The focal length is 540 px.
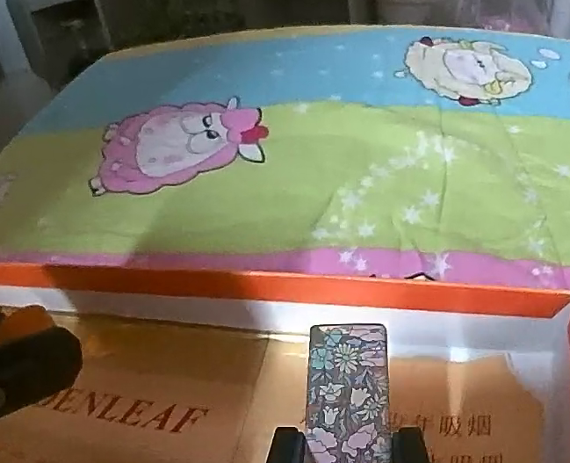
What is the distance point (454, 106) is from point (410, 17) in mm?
1329

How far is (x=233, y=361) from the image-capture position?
0.20m

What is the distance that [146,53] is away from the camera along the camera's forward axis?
1.578 feet

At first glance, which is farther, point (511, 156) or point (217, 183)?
point (217, 183)

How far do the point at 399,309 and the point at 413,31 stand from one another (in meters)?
0.30

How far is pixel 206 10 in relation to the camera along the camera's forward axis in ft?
5.59

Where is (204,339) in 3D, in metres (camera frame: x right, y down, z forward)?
(-0.033, 0.042, 0.212)

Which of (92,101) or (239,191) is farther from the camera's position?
(92,101)

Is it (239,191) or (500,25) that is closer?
(239,191)

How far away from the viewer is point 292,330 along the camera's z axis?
7.98 inches

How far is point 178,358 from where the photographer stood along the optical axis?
0.21 meters

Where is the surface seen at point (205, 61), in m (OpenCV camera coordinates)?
(-0.067, -0.141, 0.430)

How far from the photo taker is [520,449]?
14.9 centimetres

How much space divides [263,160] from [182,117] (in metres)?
0.09

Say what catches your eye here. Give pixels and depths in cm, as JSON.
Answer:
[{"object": "long flat floral-patterned case", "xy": [349, 405], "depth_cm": 11.9}]

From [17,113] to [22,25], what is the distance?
1.305 ft

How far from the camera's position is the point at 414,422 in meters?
0.17

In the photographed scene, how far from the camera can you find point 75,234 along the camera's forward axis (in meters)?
0.29
